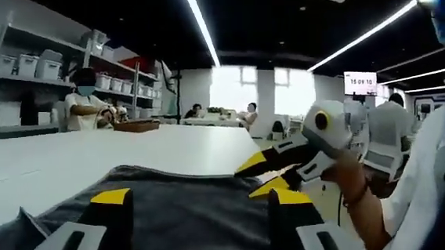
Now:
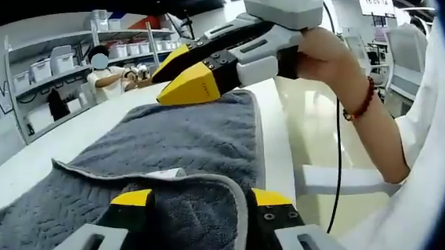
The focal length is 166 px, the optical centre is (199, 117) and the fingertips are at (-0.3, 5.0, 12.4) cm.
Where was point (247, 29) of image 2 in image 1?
[301, 148]
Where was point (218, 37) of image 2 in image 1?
[283, 152]
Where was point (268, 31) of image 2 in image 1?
[316, 155]
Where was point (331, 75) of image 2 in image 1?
[343, 180]
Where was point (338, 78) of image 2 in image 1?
[347, 182]
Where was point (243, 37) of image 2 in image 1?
[299, 155]
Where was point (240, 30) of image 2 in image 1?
[297, 148]
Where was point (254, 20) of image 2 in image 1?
[305, 141]
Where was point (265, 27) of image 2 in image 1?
[314, 151]
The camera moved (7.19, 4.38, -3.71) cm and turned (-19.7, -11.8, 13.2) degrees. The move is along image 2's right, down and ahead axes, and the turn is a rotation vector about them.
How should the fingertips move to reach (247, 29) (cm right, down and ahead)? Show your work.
Match in image 1: (301, 148)
Lens distortion: too large to triangulate
Depth ≈ 14.3 cm
Right of the camera ≈ 4.8 cm
Down from the camera ≈ -8.8 cm
From the fingertips = (right, down, depth) − fingertips = (4.8, -8.8, 14.3) − (-0.3, 5.0, 12.4) = (5.1, -13.8, 1.9) cm
Between the fingers? no
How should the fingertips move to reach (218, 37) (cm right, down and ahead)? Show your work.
Match in image 1: (283, 152)
Lens distortion: large, but it mostly cancels out here
Without the rotation = (283, 152) rotated by (19.7, 11.8, -13.2) degrees = (332, 68)
Parallax in x = 332 − 218 = 114 px
Pixels from centre = 332 − 199 = 133 px
Depth = (focal length × move right − pixels from centre × move ahead) / parallax = (166 × 7.19 − 133 × (-3.71)) / 114 = (1193.54 − (-493.43)) / 114 = 1686.97 / 114 = 14.8 cm
Right of the camera ≈ 1.8 cm
Down from the camera ≈ -7.9 cm
From the fingertips = (right, down, depth) − fingertips = (1.8, -7.9, 14.8) − (-0.3, 5.0, 12.4) = (2.1, -12.9, 2.4) cm
Between the fingers? no
